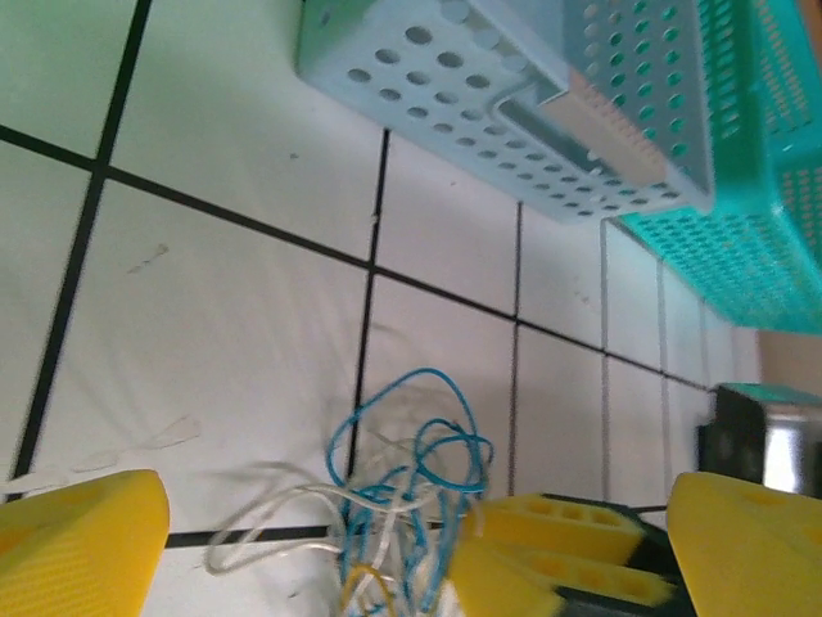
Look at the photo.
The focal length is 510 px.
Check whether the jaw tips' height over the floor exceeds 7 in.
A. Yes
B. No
B
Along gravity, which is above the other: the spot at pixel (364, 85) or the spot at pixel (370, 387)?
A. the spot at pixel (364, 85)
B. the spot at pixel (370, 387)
A
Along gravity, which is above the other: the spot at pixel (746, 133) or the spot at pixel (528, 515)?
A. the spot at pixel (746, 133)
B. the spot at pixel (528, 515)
A
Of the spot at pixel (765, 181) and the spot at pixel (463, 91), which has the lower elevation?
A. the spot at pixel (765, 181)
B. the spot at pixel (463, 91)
B
